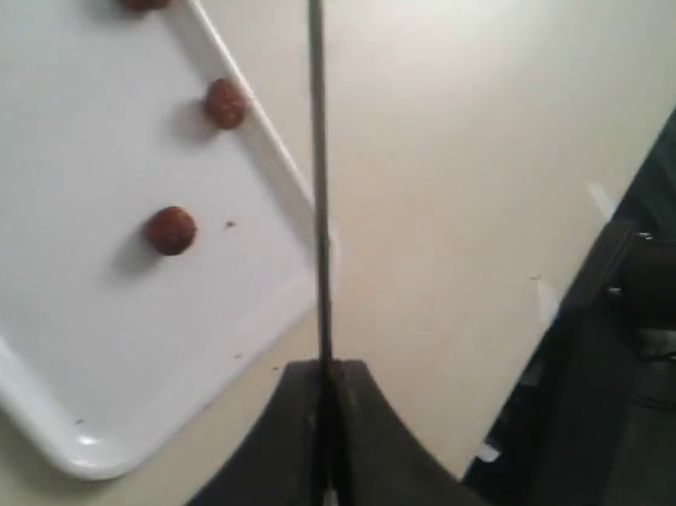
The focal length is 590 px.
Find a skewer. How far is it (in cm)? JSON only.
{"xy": [316, 167], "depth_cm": 35.8}
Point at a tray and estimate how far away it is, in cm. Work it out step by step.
Position in the image: (42, 142)
Opposite edges: (124, 13), (124, 472)
Span in the image = 472 - 13 = 459 px
Physical span ≈ 22.4 cm
Depth = focal length * physical span / span in the image = 590 * 22.4 / 459 = 28.8 cm
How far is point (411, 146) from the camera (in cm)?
40.9
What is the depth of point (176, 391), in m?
0.304
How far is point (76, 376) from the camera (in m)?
0.278
